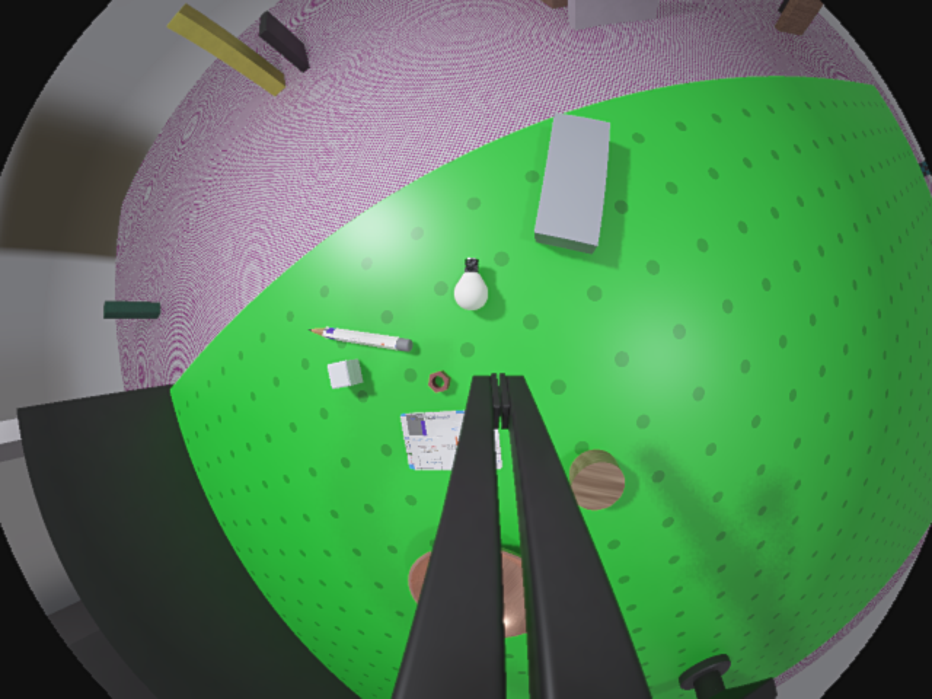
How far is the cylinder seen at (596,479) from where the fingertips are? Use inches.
About 5.8 inches
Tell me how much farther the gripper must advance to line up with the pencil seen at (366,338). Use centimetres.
About 13.4 centimetres
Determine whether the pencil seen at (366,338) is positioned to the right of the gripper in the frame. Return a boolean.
False
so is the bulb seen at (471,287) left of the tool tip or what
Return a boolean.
True
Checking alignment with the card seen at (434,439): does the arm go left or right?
Left
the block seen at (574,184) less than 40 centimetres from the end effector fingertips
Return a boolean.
True
